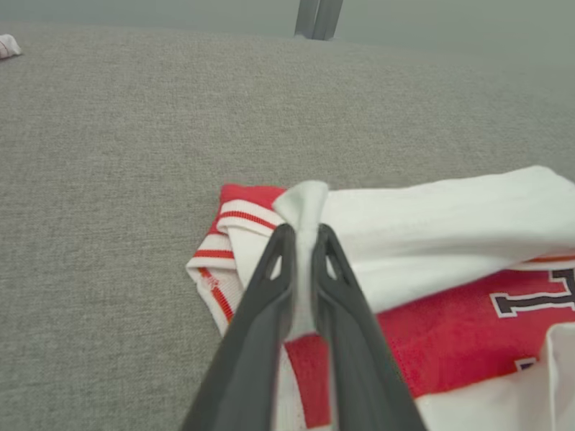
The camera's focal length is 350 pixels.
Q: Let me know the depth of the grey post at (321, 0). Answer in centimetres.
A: 60.7 cm.
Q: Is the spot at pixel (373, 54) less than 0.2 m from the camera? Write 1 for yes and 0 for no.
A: 0
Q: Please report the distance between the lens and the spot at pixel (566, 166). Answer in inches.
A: 10.4 in.
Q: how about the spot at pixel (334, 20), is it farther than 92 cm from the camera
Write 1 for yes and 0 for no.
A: 0
